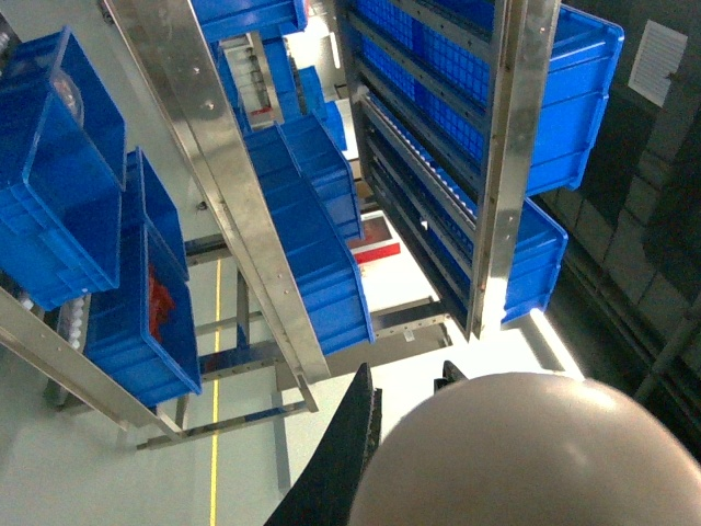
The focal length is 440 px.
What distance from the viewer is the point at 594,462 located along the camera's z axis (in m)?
0.06

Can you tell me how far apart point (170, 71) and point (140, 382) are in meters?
0.96

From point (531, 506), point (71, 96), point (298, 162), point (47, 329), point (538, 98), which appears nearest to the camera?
point (531, 506)

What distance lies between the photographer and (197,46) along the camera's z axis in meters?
0.63

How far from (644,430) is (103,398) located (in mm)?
1320

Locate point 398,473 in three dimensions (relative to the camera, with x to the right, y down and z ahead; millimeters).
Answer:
(6, 31, 68)

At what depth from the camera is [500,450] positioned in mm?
65

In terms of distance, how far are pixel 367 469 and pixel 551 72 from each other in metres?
0.92

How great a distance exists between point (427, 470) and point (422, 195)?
5.344ft

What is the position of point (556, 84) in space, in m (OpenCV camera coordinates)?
(0.374, -0.362, 0.845)

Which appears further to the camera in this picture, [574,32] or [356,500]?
[574,32]

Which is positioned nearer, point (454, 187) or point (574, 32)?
point (574, 32)

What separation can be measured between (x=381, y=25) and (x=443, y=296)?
956 millimetres

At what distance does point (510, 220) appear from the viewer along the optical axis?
42.62 inches

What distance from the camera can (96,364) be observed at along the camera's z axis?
113.8cm

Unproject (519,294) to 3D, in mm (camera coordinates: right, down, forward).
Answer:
(502, 69, 1408)

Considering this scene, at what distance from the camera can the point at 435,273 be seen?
1.71m

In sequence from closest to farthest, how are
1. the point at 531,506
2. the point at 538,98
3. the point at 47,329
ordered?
the point at 531,506 < the point at 538,98 < the point at 47,329

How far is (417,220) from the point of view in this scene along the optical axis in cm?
181.8

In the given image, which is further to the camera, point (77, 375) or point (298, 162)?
point (298, 162)

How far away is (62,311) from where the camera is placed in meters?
1.05

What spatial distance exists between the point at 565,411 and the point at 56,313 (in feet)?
4.21

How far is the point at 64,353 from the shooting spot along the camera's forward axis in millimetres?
983
